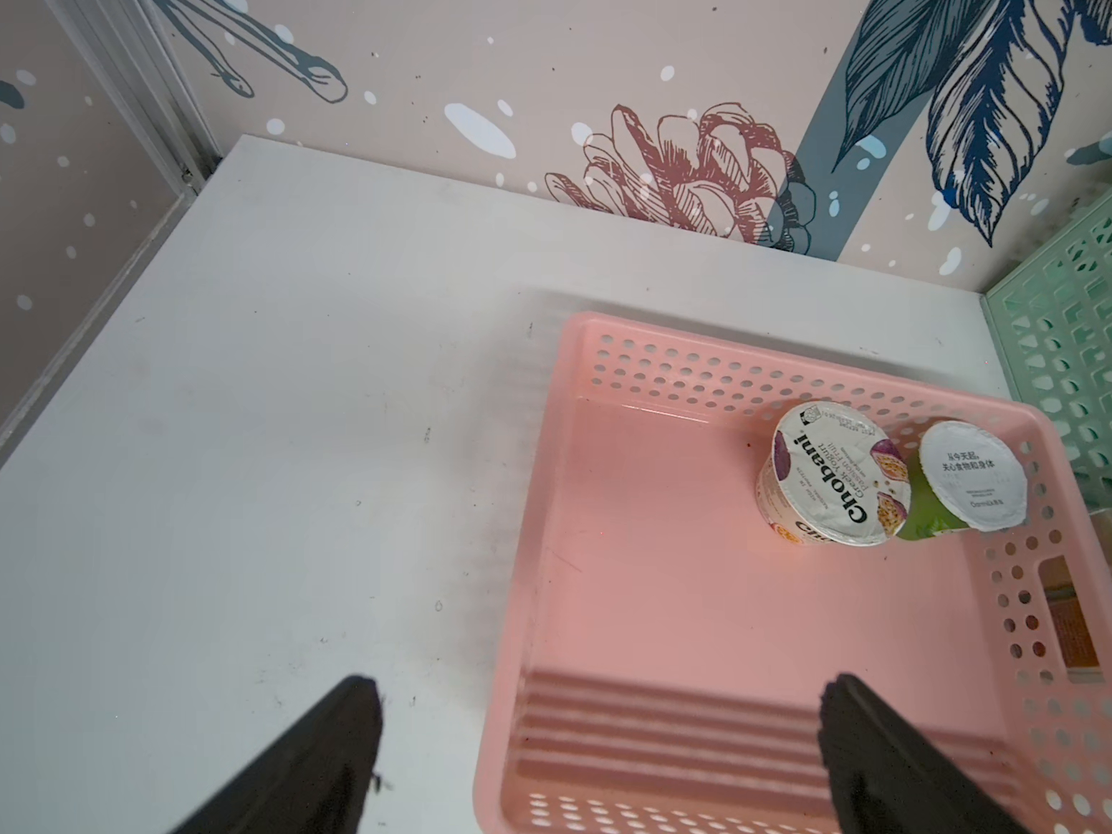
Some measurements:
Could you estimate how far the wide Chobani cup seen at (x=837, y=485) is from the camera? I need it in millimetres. approximately 309mm
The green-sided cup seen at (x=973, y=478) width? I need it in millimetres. approximately 76mm
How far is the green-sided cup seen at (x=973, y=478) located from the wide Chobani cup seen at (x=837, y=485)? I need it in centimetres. approximately 9.0cm
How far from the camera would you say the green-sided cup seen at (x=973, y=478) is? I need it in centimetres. approximately 31.2cm
